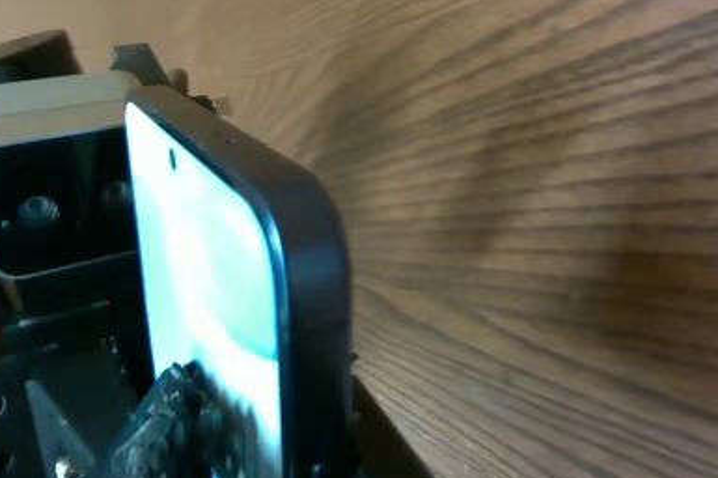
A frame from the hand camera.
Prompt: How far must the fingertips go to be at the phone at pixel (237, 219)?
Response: 4.0 cm

